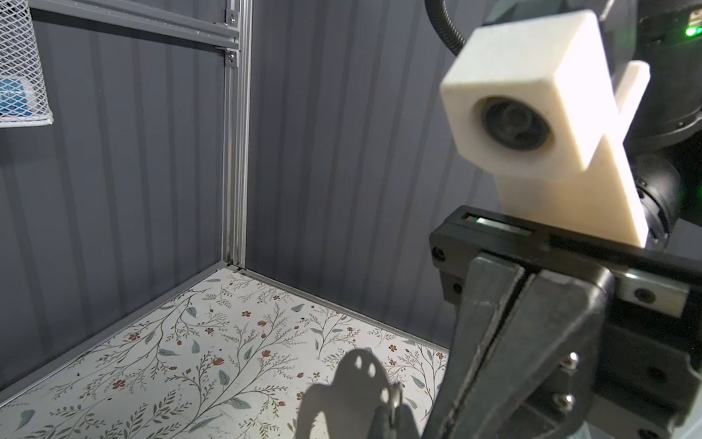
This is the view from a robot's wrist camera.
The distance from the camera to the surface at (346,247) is 76.1cm.
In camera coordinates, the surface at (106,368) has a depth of 54.1cm.
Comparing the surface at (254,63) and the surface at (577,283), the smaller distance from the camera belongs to the surface at (577,283).
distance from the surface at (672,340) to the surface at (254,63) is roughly 76.5cm
